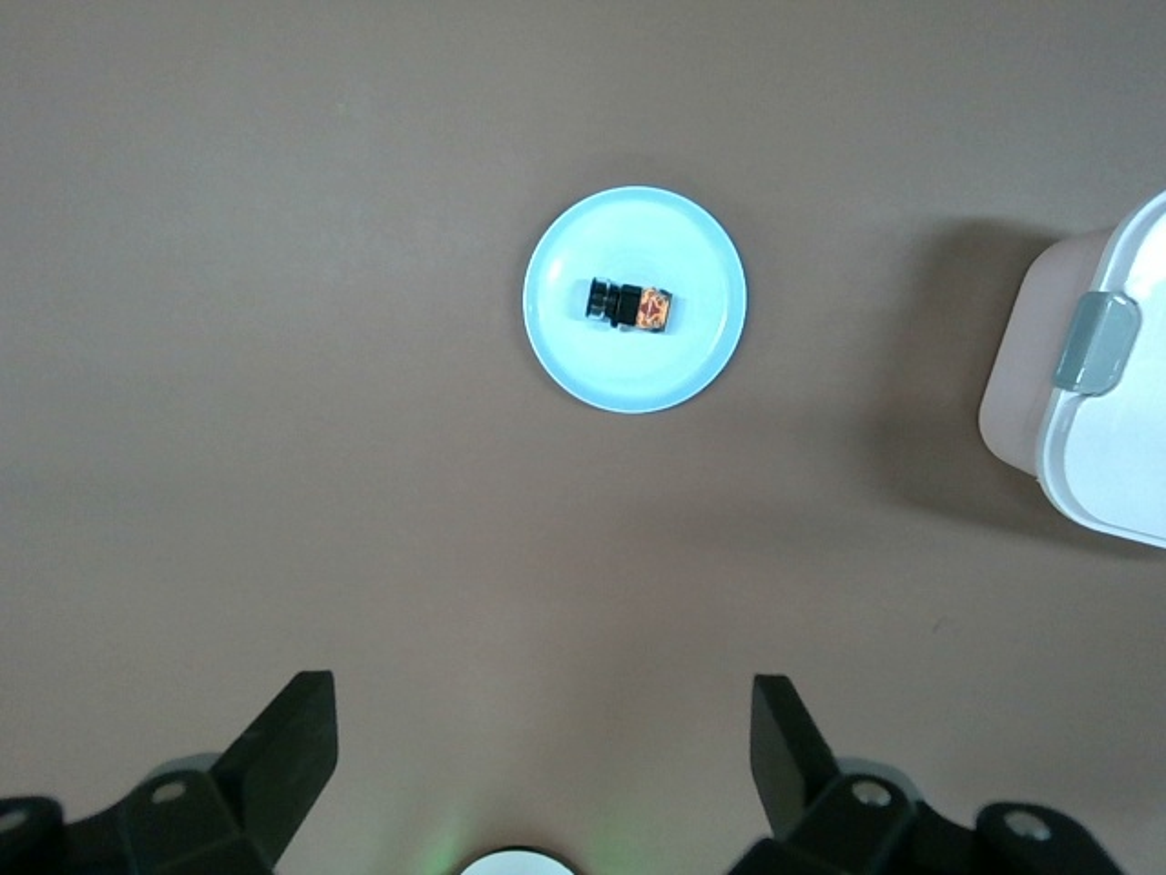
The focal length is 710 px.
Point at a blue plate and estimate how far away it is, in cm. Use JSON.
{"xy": [625, 236], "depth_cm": 58.5}
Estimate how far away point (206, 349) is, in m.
0.618
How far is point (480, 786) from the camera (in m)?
0.695
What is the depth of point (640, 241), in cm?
58.6
